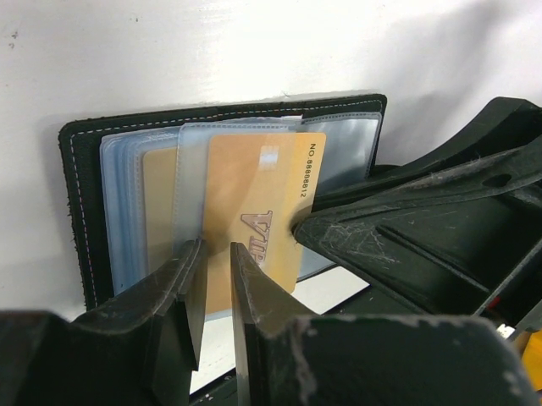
> If the robot moves its gripper to the right, does the gripper move away from the gold credit card located at (263, 165)? Return a boolean.
False
> In the picture, would the gold credit card located at (263, 165) be moved right or left to get to the black card holder located at (81, 133)?
Left.
